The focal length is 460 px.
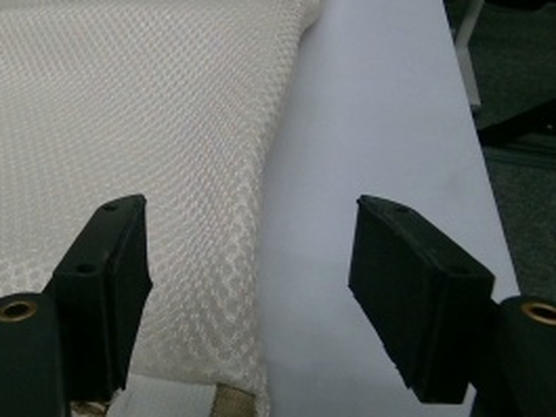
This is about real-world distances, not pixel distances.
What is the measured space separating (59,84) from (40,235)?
9.8cm

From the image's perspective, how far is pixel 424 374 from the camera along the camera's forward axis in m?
0.080

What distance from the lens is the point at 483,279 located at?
2.94 inches

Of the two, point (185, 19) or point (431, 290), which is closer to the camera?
point (431, 290)

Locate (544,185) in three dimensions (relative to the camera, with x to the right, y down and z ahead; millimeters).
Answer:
(642, -56, 1216)

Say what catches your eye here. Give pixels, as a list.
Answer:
- mesh bag (40, 151)

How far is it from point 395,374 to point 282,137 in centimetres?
10.5

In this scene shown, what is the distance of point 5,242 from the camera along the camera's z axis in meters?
0.144

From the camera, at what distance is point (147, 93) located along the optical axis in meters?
0.208

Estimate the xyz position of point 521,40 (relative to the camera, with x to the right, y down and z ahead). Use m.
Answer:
(0.847, -0.593, 1.749)

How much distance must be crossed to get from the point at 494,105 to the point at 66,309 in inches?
62.10

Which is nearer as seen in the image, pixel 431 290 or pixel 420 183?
pixel 431 290

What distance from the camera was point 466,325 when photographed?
7.6cm

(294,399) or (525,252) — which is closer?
(294,399)

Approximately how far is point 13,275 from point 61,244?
27mm

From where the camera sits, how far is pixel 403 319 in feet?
0.275

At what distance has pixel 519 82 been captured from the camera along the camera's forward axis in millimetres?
1557

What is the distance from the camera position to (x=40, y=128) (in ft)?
0.626
